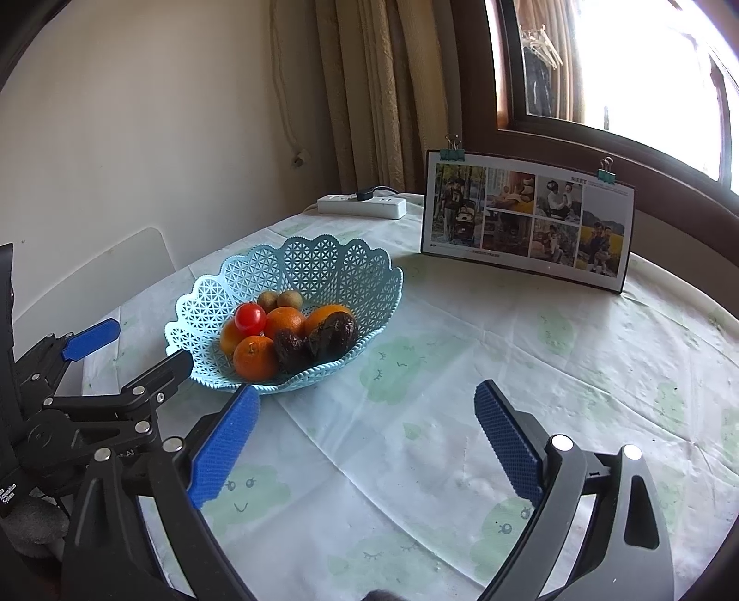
For this photo, is the photo board near <526, 217> or pixel <190, 131> closer to the camera?
Options: pixel <190, 131> | the photo board near <526, 217>
=> the photo board near <526, 217>
Depth check: which is nearer the camera, pixel <411, 279> or pixel <210, 407>?
Options: pixel <210, 407> | pixel <411, 279>
=> pixel <210, 407>
pixel <329, 441> or pixel <430, 533> nearer to camera
Options: pixel <329, 441> | pixel <430, 533>
=> pixel <430, 533>
What's the depth to pixel <229, 155>?
Options: 49.5 inches | 13.1 inches | 25.4 inches
=> 25.4 inches
the depth at pixel <608, 348>?
Options: 27.6 inches | 7.9 inches | 51.5 inches | 14.7 inches
=> 7.9 inches
how far between the photo board near <526, 217> and pixel <190, 131>
Options: 31.0 inches | 17.7 inches
=> 31.0 inches
